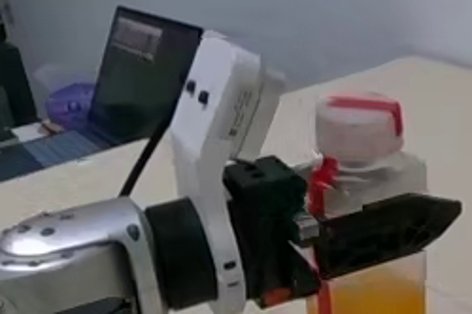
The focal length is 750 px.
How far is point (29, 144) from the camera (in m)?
1.061
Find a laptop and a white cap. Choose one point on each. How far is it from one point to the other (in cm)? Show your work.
Laptop: pixel (150, 55), depth: about 101.2 cm
White cap: pixel (359, 127), depth: about 31.6 cm
Gap across the image: about 31.5 cm
Depth gap = 101.2 - 31.6 = 69.6 cm
Total distance = sqrt(gap across the image^2 + depth gap^2) = sqrt(31.5^2 + 69.6^2) = 76.4 cm
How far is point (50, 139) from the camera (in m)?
1.076
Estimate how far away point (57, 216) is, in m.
0.304
